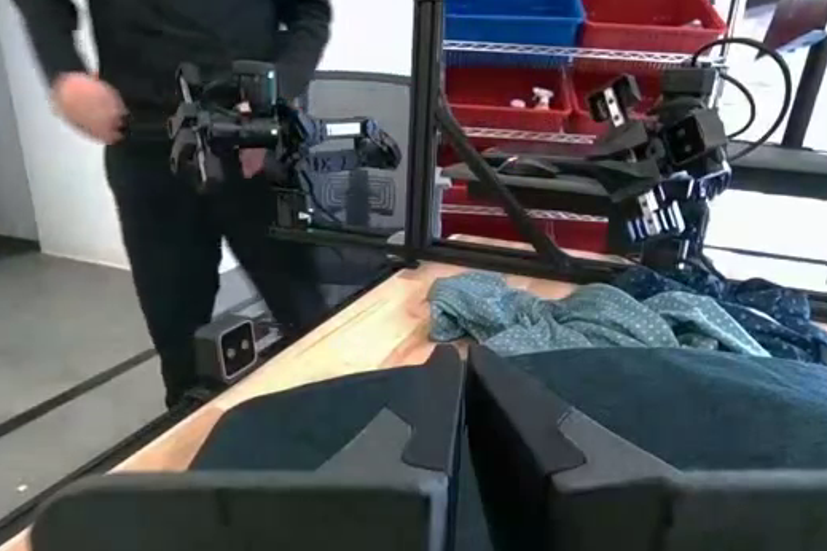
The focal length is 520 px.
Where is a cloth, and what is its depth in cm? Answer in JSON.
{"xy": [518, 324], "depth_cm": 49.1}
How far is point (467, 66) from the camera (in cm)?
244.5
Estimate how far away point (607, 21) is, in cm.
230.8
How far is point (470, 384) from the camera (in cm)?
9.1
